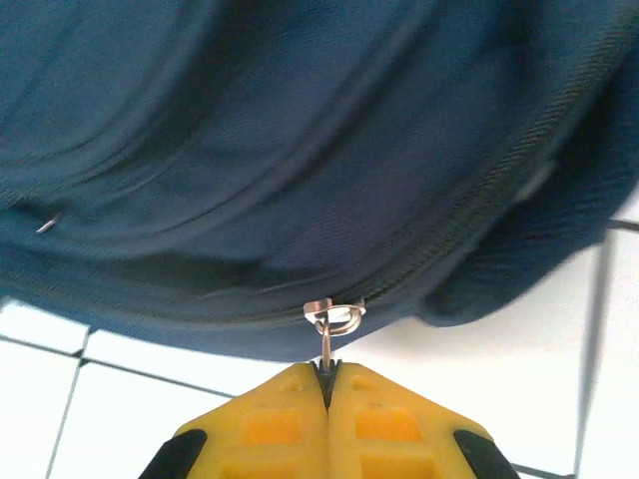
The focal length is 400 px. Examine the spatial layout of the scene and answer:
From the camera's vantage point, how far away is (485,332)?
154 mm

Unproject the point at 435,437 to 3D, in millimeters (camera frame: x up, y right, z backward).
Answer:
(-30, 18, -60)

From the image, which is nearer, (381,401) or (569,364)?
(381,401)

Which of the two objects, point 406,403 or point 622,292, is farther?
point 622,292

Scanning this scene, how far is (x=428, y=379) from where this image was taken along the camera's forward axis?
0.502 ft

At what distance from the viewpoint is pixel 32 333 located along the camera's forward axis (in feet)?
0.548

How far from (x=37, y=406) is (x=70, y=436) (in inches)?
0.75

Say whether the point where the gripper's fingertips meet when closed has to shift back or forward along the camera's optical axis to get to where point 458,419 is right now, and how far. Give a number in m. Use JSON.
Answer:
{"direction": "back", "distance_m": 0.028}

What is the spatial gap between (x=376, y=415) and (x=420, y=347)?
0.091 m

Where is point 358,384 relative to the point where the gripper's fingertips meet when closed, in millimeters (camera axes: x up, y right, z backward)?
(6, 6, 13)

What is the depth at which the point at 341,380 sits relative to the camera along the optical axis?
0.264ft

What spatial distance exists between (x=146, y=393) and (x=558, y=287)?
171mm

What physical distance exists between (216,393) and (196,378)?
1.0cm

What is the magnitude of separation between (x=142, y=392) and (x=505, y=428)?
0.144 metres

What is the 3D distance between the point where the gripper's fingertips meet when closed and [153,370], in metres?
0.099

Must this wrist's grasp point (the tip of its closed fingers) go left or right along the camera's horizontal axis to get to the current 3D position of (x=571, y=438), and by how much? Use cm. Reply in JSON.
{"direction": "right", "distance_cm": 9.3}

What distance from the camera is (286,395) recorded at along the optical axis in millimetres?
75

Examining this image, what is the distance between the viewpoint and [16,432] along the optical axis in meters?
0.161

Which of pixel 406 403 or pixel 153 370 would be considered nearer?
pixel 406 403

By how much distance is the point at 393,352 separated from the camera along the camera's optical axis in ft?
0.510

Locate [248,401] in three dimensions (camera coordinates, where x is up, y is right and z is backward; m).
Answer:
(-0.029, -0.013, -0.073)

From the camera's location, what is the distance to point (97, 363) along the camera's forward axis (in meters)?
0.163

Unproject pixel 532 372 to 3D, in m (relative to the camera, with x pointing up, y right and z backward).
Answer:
(-0.050, 0.082, -0.151)

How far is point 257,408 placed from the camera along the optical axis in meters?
0.070

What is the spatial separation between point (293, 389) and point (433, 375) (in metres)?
0.093
